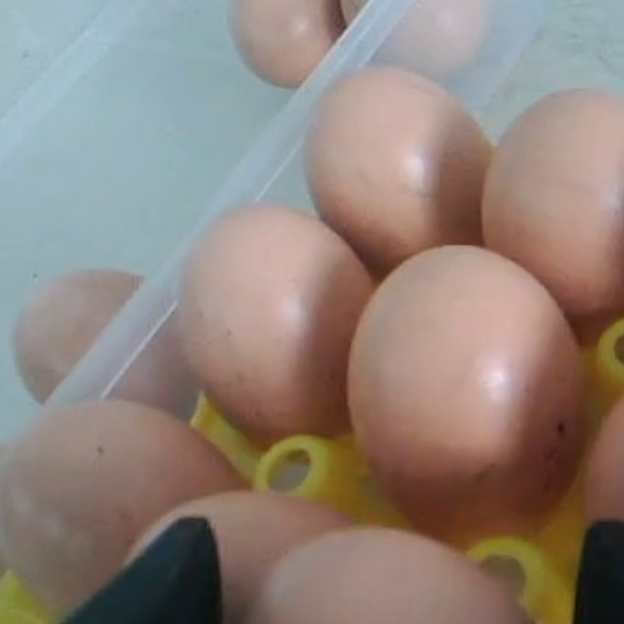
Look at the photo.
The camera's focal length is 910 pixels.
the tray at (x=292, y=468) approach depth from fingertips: 0.048 metres
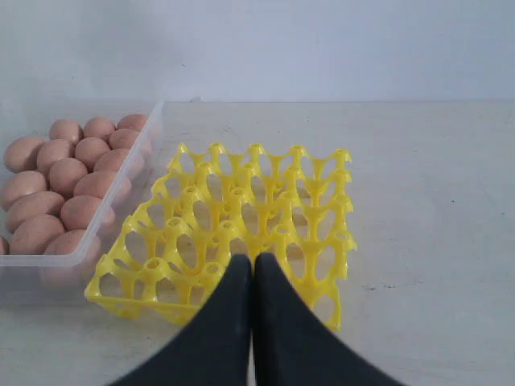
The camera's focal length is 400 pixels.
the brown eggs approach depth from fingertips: 0.306 metres
